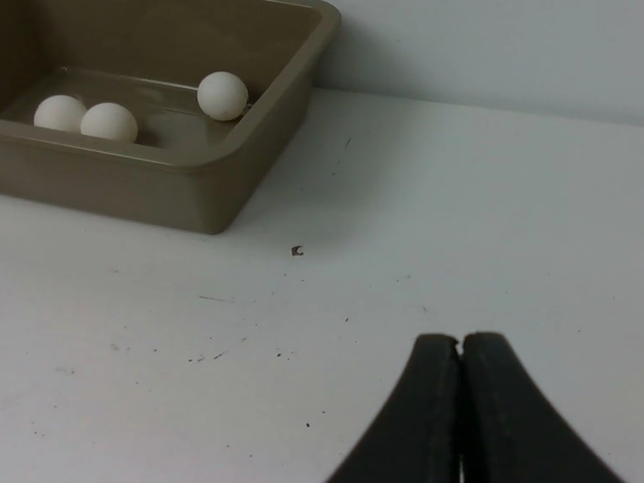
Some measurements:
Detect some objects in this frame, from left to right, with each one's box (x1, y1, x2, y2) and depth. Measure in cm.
- white ball: [33, 95, 87, 132]; 59.3 cm
- white ball: [81, 103, 138, 143]; 58.1 cm
- white ball: [197, 71, 249, 121]; 62.0 cm

